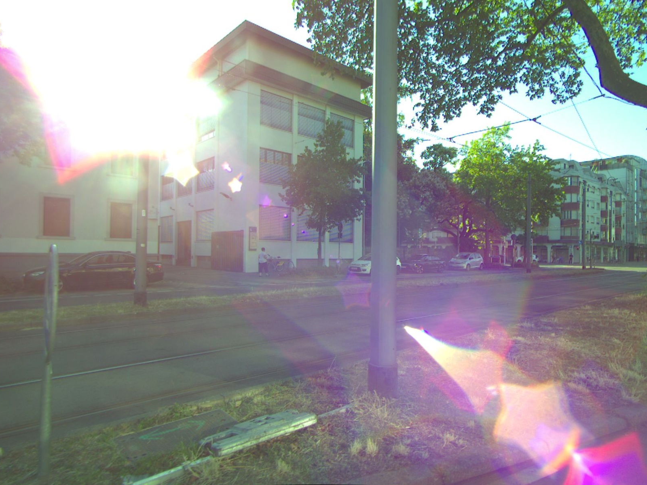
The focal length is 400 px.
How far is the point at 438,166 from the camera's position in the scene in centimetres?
4154

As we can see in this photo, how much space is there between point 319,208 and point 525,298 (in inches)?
531

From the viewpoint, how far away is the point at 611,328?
261 inches

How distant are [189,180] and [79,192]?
1299 cm

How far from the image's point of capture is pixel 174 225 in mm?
34326

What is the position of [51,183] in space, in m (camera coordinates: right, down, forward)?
(-12.85, -2.68, 18.80)

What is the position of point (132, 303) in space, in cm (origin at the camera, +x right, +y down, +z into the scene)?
(-454, 140, 942)

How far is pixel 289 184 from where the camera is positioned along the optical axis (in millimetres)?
24326

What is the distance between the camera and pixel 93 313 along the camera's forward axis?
829 centimetres

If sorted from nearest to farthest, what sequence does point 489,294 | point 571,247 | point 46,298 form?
1. point 46,298
2. point 489,294
3. point 571,247

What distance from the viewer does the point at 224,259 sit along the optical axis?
2732cm

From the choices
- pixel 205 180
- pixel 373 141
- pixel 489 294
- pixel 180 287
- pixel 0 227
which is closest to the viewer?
pixel 373 141

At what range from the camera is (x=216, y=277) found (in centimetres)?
1978

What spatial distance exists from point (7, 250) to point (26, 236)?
3.03ft

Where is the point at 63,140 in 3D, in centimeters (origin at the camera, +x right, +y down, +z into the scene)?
(-1251, -471, 1914)

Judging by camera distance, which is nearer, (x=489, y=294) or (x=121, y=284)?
(x=489, y=294)

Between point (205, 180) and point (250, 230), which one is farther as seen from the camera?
point (205, 180)

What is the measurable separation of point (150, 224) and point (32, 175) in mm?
5621

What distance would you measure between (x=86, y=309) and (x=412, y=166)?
38.0 meters

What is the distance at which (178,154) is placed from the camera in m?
33.7

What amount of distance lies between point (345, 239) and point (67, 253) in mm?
19155

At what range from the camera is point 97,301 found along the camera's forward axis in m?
10.1

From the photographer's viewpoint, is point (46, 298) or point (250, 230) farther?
point (250, 230)
